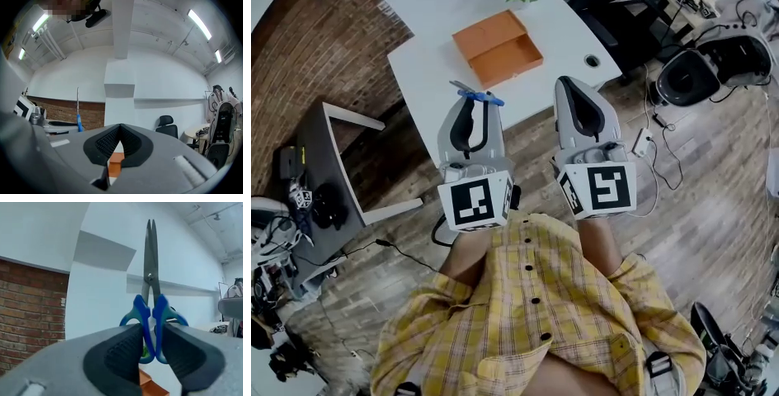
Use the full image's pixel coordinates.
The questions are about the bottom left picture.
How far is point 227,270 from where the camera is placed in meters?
2.702

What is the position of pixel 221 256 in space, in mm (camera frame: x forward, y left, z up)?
(2420, -3698, 1478)

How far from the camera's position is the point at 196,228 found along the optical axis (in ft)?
5.234

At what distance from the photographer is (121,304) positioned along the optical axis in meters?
0.793

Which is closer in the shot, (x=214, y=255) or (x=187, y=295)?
(x=187, y=295)

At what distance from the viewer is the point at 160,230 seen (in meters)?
1.079

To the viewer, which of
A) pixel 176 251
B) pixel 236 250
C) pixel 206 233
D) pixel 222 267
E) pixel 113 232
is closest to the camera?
pixel 113 232

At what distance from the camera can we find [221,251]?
2.147 metres

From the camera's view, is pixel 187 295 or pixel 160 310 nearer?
pixel 160 310

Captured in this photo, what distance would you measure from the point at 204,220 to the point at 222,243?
1.462 m

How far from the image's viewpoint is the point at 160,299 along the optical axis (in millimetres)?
107

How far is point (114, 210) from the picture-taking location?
1.948ft

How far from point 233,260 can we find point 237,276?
28.16 inches

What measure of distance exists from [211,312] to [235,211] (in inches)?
106.13

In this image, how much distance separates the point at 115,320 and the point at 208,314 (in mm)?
2429

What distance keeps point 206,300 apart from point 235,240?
2.494m

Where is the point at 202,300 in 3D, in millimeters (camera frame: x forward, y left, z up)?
(1786, -1707, -125)

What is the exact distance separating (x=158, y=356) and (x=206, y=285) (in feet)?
7.723

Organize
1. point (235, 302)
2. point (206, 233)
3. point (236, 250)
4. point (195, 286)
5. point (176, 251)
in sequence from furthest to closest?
1. point (236, 250)
2. point (206, 233)
3. point (195, 286)
4. point (176, 251)
5. point (235, 302)

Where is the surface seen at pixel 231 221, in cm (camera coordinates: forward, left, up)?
(107.8, -266.9, 185.1)

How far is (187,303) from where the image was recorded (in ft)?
4.914

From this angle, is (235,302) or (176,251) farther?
(176,251)

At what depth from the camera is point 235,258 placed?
2.290m
